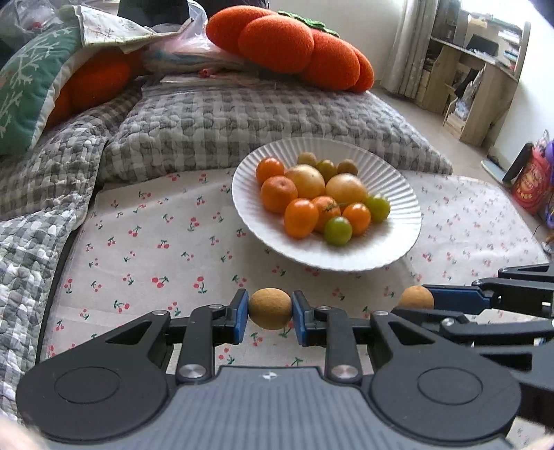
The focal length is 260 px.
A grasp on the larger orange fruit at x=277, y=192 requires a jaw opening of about 3.3 centimetres.
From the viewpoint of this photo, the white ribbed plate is 23.9 centimetres away.
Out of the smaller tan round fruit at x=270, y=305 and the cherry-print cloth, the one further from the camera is the cherry-print cloth.
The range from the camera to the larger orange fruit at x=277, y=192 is 24.7 centimetres.
